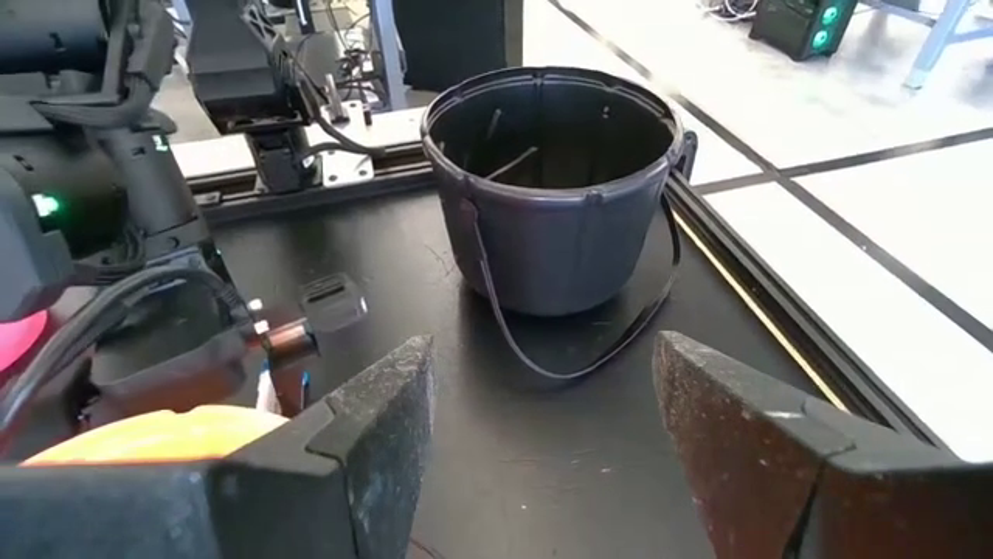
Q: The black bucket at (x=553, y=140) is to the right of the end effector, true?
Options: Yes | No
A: Yes
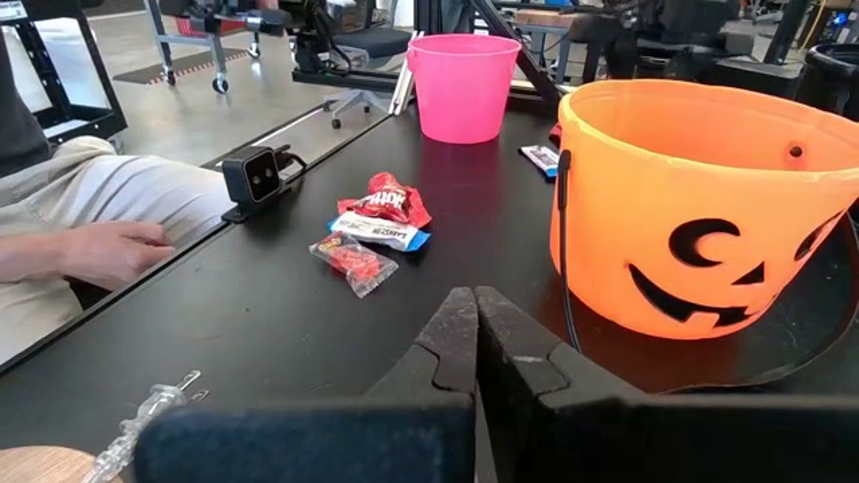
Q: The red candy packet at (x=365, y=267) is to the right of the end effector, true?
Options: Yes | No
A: No
